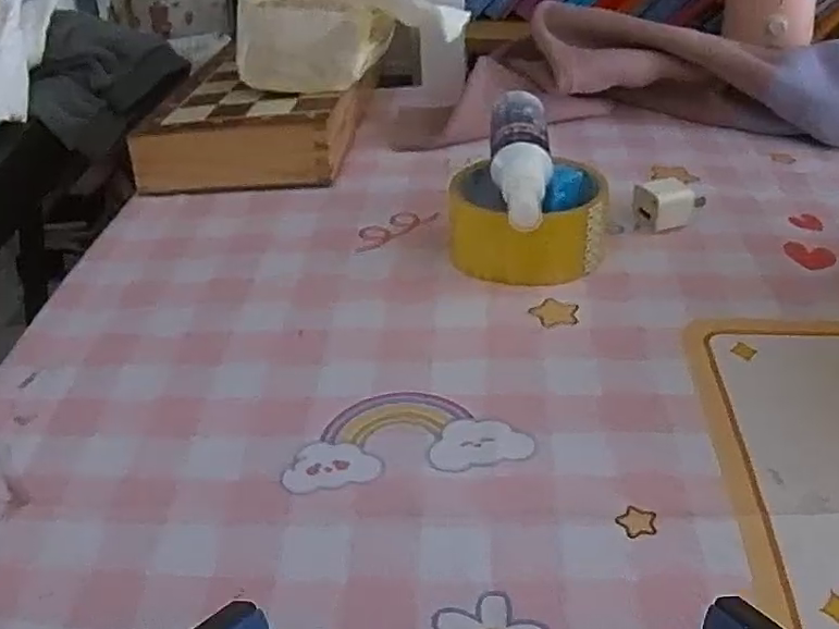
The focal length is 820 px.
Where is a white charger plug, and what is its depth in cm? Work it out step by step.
Position in the image: (662, 207)
Edges: (634, 212), (701, 192)
Size in the image = √((701 − 634)² + (212 − 192)²) = 70 px
Actual size ≈ 4.4 cm
Distance from the camera = focal length × actual size / size in the image = 820 × 4.4 / 70 = 51.5 cm
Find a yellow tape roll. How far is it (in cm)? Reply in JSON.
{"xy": [528, 232], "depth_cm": 41.6}
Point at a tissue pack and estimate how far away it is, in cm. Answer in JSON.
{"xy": [313, 36], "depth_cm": 50.9}
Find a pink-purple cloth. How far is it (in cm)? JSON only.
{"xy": [760, 74], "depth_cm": 58.4}
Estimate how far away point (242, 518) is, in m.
0.311
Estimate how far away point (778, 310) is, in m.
0.423
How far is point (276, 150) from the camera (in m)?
0.514
